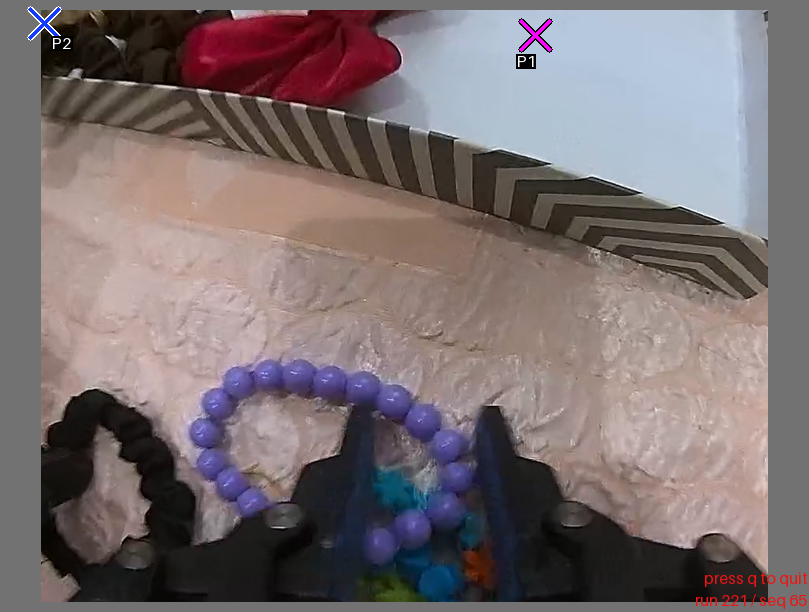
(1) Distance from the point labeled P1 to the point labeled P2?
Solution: 0.197 m
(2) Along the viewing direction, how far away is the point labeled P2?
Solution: 0.131 m
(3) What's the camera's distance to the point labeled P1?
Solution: 0.158 m
